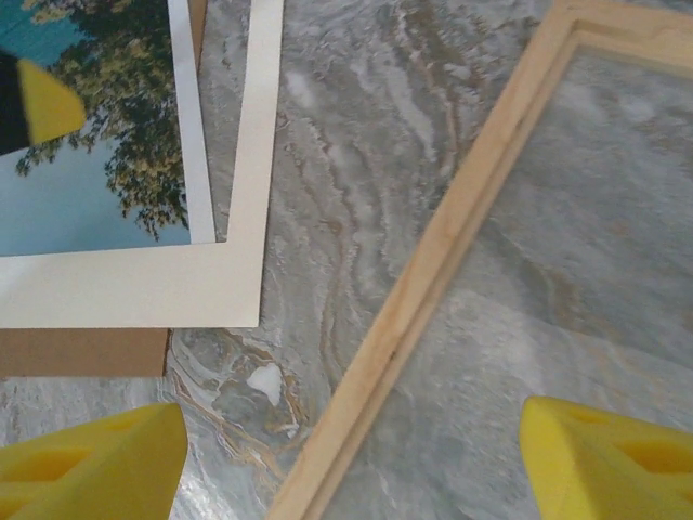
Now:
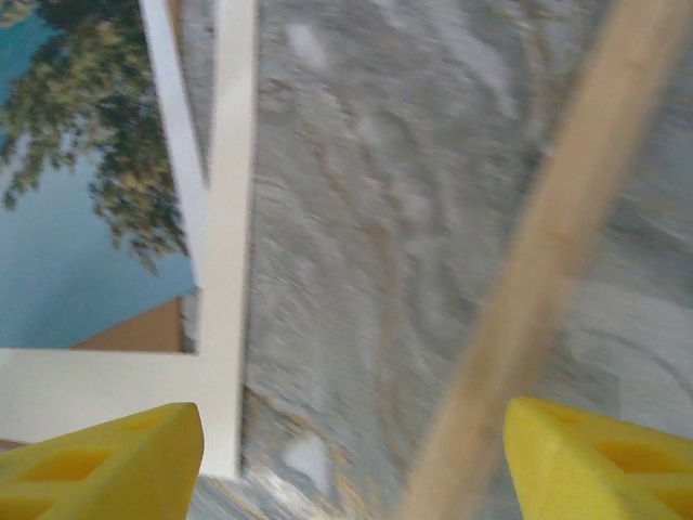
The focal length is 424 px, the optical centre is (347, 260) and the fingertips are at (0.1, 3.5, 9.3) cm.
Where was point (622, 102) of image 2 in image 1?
[493, 161]
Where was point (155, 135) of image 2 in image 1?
[171, 134]
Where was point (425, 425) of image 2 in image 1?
[352, 356]
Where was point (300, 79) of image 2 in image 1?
[293, 112]
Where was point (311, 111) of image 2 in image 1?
[298, 135]
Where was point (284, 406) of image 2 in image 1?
[252, 343]
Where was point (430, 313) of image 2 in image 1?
[365, 282]
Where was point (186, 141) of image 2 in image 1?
[195, 142]
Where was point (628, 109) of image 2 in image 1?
[496, 166]
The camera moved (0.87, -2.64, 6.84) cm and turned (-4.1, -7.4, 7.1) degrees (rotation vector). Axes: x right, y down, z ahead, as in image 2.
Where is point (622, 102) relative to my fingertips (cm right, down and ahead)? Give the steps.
Same point in image 1: (493, 161)
Lens distortion: small
Without the rotation = (493, 161) rotated by (4.1, 7.4, -7.1) degrees = (545, 100)
Shift in x = 545 - 622 = -77 px
Pixels from centre = 545 - 347 = 198 px
Depth = (focal length × move right - pixels from centre × move ahead) / shift = (424 × 0.87 - 198 × 6.84) / (-77) = (368.88 - 1354.32) / (-77) = -985.44 / (-77) = 12.8 cm
Right of the camera = (x - centre x) × depth / focal length = (622 - 347) × 12.8 / 424 = 8.3 cm
Down from the camera = (y - centre y) × depth / focal length = (102 - 260) × 12.8 / 424 = -4.8 cm
Offset = (right, down, depth) - fingertips = (8.3, -4.8, 12.8) - (0.1, 3.5, 9.3) = (8.2, -8.3, 3.5) cm
Between the fingers? no
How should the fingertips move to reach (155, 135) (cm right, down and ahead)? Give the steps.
Same point in image 1: (171, 134)
Lens distortion: small
Without the rotation = (171, 134) rotated by (4.1, 7.4, -7.1) degrees = (214, 126)
Shift in x = 214 - 155 = 59 px
Pixels from centre = 214 - 347 = -133 px
Depth = (focal length × move right - pixels from centre × move ahead) / shift = (424 × 0.87 - (-133) × 6.84) / 59 = (368.88 - (-909.72)) / 59 = 1278.6 / 59 = 21.7 cm
Right of the camera = (x - centre x) × depth / focal length = (155 - 347) × 21.7 / 424 = -9.8 cm
Down from the camera = (y - centre y) × depth / focal length = (135 - 260) × 21.7 / 424 = -6.4 cm
Offset = (right, down, depth) - fingertips = (-9.8, -6.4, 21.7) - (0.1, 3.5, 9.3) = (-9.9, -9.9, 12.4) cm
Between the fingers? no
